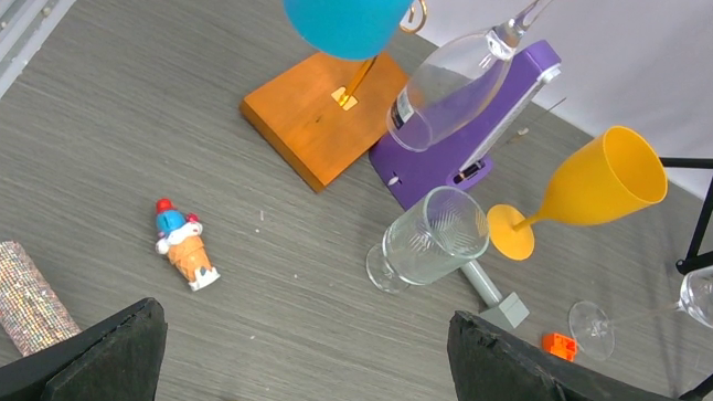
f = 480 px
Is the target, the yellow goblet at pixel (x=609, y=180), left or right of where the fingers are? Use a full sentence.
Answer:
The yellow goblet at pixel (x=609, y=180) is positioned to the gripper's right.
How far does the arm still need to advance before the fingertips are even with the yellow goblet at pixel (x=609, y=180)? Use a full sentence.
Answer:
Measured along the approach axis, the fingertips are short of the yellow goblet at pixel (x=609, y=180) by 0.250 meters.
